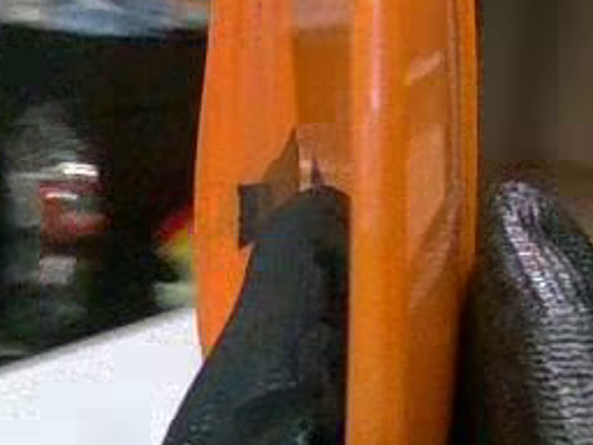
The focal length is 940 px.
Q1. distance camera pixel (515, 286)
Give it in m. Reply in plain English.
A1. Pixel (515, 286) sits about 0.072 m away.

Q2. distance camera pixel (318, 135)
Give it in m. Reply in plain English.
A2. Pixel (318, 135) sits about 0.153 m away.

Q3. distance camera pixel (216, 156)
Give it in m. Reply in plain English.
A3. Pixel (216, 156) sits about 0.196 m away.

